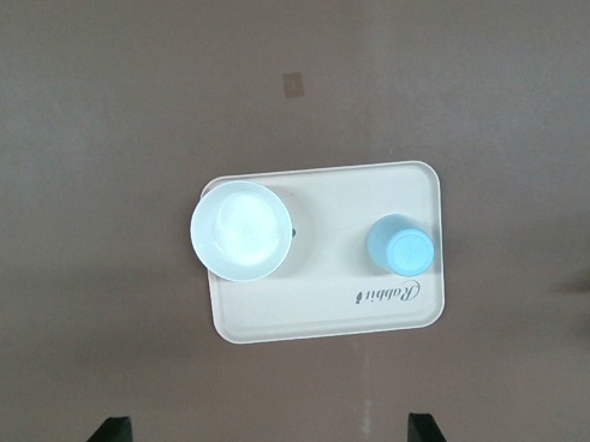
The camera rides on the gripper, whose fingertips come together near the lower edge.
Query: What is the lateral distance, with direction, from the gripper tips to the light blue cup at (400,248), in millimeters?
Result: Right 121 millimeters.
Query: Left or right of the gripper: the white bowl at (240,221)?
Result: Left.
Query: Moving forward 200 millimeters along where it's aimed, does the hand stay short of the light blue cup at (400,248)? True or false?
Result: True.
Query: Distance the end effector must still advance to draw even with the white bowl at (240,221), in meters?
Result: Roughly 0.424 meters.
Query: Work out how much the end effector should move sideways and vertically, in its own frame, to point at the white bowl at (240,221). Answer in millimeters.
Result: Left 66 millimeters; up 58 millimeters.
